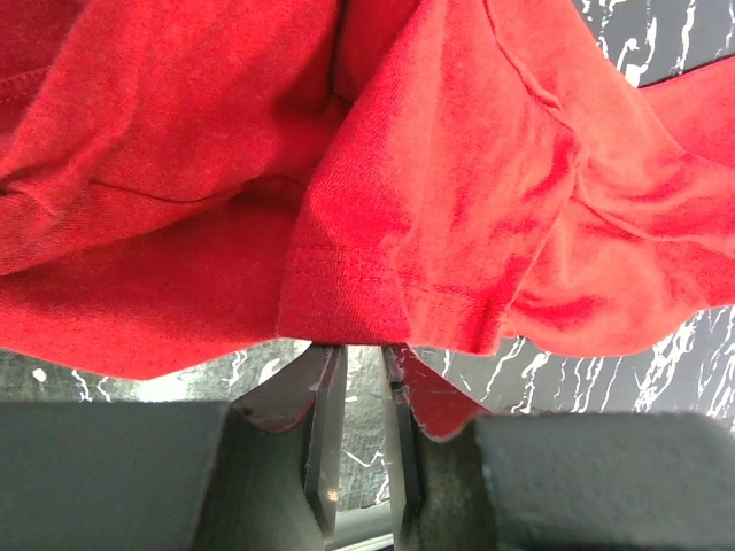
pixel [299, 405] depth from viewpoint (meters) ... 0.081
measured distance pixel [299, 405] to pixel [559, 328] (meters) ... 0.202
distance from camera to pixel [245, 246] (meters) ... 0.147
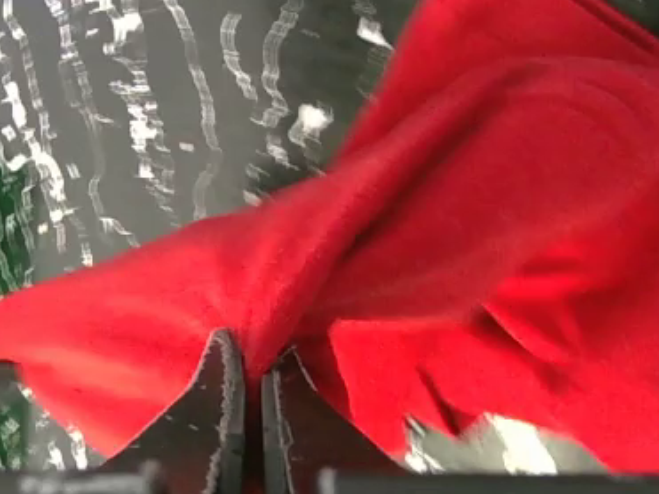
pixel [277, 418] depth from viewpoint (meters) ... 0.096
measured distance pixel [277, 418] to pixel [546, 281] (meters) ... 0.173
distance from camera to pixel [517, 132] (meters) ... 0.213
